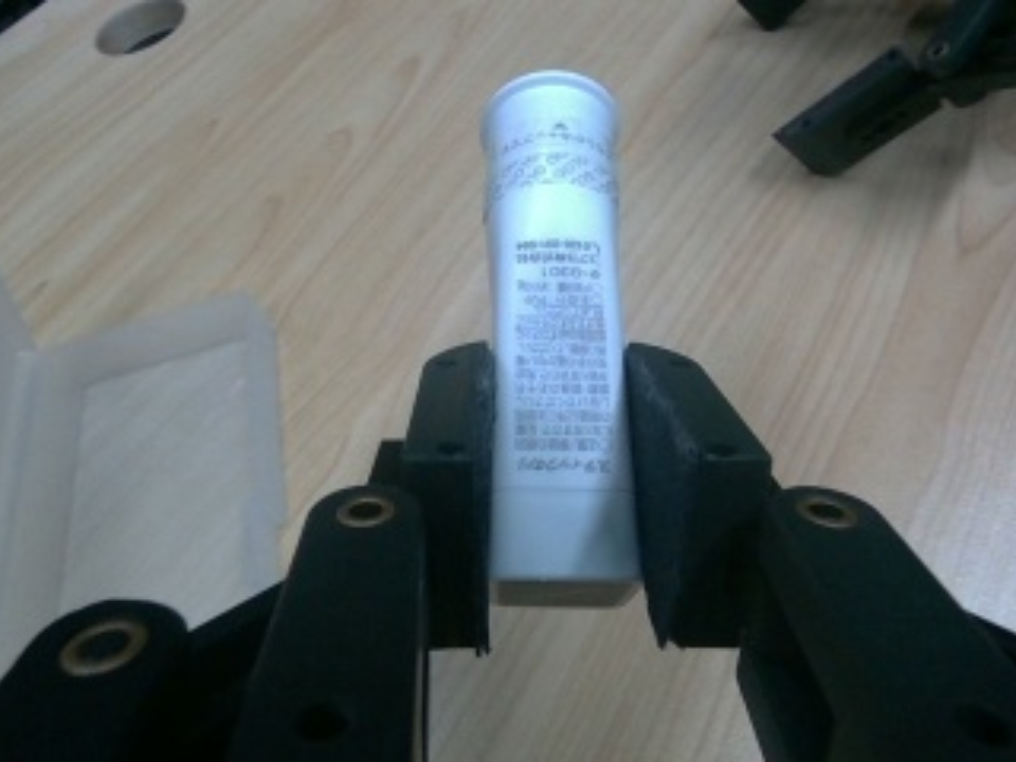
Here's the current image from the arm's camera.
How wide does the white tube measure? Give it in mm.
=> 19 millimeters
